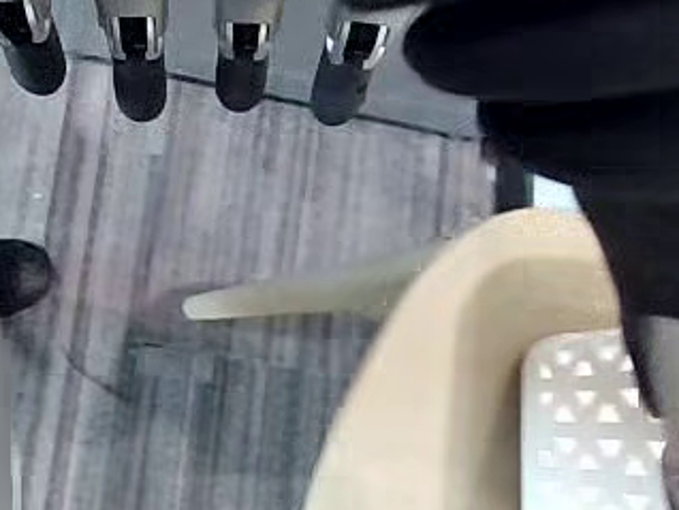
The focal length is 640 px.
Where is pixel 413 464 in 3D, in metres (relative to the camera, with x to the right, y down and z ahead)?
(0.024, 0.069, 0.223)

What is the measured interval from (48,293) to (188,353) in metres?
0.142

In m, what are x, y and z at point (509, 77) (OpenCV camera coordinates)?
(0.016, -0.017, 0.063)

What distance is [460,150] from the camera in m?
0.791

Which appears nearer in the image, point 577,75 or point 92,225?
point 577,75

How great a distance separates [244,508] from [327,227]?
0.956 ft

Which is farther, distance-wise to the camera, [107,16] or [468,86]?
[107,16]

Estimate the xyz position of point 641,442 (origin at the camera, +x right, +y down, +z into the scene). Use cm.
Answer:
(7.3, 4.5, 16.9)

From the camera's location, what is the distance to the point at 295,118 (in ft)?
2.288

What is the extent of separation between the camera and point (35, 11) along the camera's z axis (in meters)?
0.127

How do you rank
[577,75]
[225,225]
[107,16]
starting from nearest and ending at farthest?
[577,75] < [107,16] < [225,225]

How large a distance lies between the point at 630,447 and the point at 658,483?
10 millimetres

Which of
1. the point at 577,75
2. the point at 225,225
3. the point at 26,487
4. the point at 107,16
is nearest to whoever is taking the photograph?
the point at 577,75

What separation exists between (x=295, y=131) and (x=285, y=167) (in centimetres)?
4.5

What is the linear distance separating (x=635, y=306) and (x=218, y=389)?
568mm

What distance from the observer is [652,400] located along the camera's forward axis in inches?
3.87

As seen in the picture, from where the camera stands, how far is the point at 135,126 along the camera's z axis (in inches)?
24.27

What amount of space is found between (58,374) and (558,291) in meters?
0.458

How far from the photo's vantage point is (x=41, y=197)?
0.568 m

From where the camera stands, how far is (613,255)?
0.261 ft

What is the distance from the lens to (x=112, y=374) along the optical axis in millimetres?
575

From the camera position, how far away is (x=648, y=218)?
68 millimetres

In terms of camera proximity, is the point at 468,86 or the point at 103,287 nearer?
the point at 468,86
